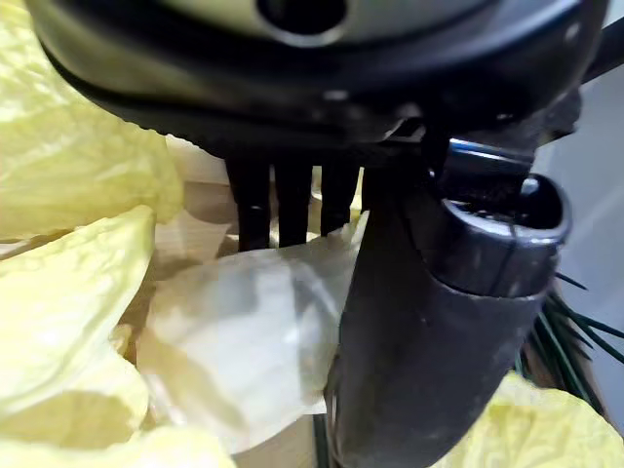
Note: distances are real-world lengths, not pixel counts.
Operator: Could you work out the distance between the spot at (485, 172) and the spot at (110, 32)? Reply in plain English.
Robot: I'd say 5.7cm.
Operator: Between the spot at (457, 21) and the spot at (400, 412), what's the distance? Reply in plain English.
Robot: I'd say 6.7cm.
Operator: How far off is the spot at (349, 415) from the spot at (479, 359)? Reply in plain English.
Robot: About 3.8cm.
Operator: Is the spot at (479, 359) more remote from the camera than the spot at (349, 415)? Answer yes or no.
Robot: no
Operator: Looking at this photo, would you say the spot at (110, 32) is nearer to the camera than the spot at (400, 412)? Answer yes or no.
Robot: yes
